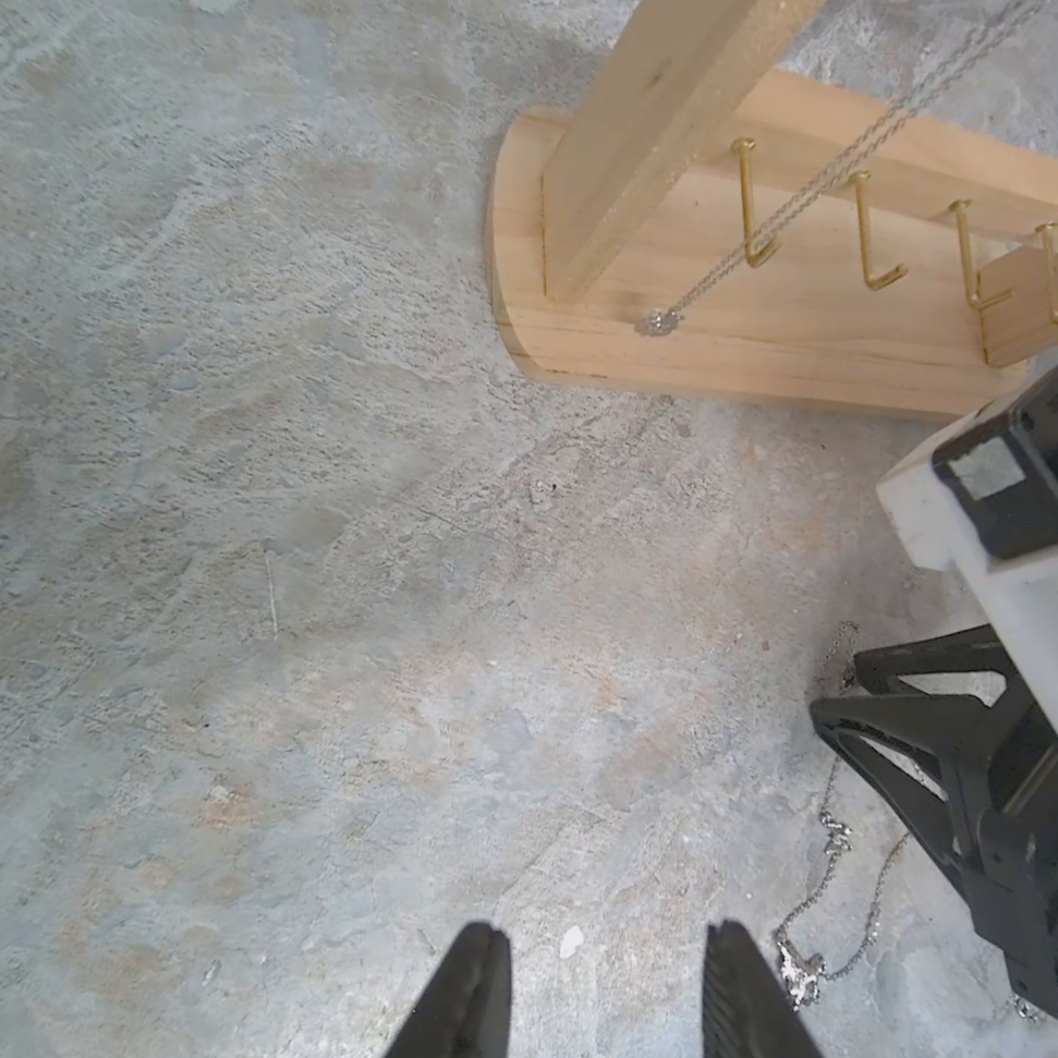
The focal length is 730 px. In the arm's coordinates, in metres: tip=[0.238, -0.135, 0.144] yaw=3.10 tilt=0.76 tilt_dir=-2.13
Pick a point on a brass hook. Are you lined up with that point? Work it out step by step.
Brass hook: pixel (859, 175)
Spot straight below the gripper: (417, 792)
Error right in the image ≈ 0.097 m
Error up in the image ≈ 0.156 m
Image right, in the arm's axes = (cos(yaw), sin(yaw)) = (cos(3.10), sin(3.10)) = (-0.999, 0.042)
Image up, in the arm's axes = (-sin(yaw), cos(yaw)) = (-0.042, -0.999)
Move = error right × image right + error up × image up = 0.097 × (-0.999, 0.042) + 0.156 × (-0.042, -0.999) = (-0.103, -0.152) m
New position = tip + move = (0.238, -0.135) + (-0.103, -0.152) = (0.135, -0.287) m
Distance to move = √((-0.103)² + (-0.152)²) = 0.184 m
Lined up (within 0.02 m)? 0.184 ≥ 0.02, so no
